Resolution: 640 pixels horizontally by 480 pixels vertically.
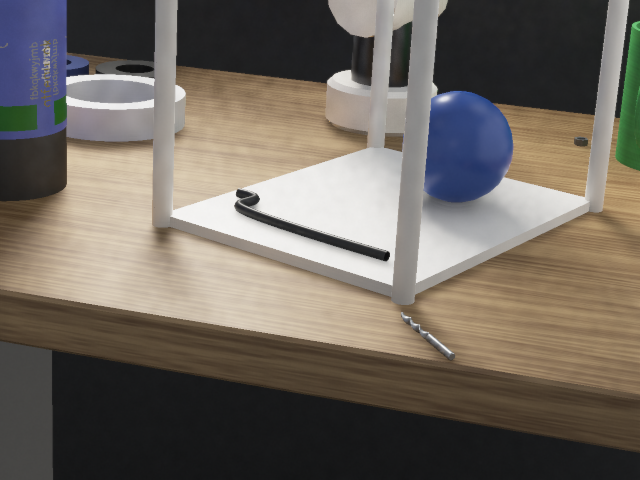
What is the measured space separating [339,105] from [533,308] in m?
0.367

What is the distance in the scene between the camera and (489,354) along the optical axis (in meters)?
0.701

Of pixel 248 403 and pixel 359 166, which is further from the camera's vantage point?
pixel 248 403

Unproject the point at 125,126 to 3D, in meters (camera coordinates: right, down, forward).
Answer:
(-0.141, -0.082, 1.026)

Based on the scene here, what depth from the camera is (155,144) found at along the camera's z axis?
83.8 cm

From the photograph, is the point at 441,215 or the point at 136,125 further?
the point at 136,125

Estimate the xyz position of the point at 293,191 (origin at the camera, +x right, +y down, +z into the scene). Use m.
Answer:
(-0.017, -0.031, 0.915)

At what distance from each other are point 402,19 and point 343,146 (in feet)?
0.348

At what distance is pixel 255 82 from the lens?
4.035ft

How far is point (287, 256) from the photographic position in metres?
0.805

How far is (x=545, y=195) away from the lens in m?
0.937

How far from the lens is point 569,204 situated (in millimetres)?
921

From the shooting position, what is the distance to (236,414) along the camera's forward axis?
1.605 metres

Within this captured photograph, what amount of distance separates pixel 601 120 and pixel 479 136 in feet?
0.304

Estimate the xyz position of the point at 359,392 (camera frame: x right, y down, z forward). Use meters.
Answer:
(0.020, 0.076, 0.704)

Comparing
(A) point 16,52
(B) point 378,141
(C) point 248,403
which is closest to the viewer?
(A) point 16,52

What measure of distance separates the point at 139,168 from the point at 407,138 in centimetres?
29.2

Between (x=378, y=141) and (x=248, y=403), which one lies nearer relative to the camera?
(x=378, y=141)

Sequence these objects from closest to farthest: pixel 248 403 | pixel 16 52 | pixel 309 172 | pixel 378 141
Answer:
pixel 16 52
pixel 309 172
pixel 378 141
pixel 248 403

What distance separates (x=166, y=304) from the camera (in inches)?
29.09

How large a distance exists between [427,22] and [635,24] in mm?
378

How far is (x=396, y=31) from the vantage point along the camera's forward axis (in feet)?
3.515

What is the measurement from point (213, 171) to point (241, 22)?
52.1 centimetres
